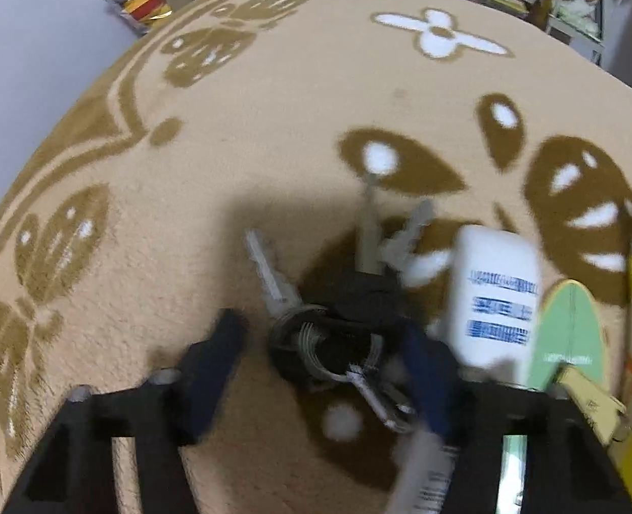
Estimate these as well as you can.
Measured in 3D, the distance from the white bottle at pixel (x=495, y=299) to the surface at (x=173, y=358) is 0.132 m.
The white bottle at pixel (x=495, y=299) appears at a camera distance of 0.105 m.
Judging by eye, the surface at (x=265, y=78) is 0.174 m from the camera.
